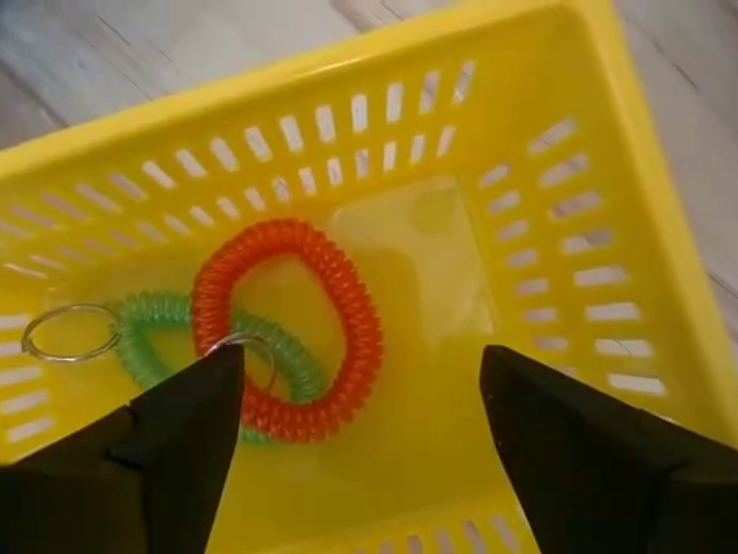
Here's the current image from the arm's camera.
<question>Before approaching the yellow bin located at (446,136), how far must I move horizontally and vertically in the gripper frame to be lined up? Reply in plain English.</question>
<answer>The alignment correction needed for the yellow bin located at (446,136) in the gripper's frame is 2.0 cm to the right and 4.6 cm up.</answer>
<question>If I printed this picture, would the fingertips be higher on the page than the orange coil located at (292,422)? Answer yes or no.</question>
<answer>Yes.</answer>
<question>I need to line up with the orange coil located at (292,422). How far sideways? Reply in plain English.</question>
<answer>Measured left/right from the fingertips, the orange coil located at (292,422) sits 1.6 cm to the left.</answer>
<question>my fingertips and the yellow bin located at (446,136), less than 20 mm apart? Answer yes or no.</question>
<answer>no</answer>
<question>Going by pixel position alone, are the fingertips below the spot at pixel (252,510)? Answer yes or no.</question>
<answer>No.</answer>
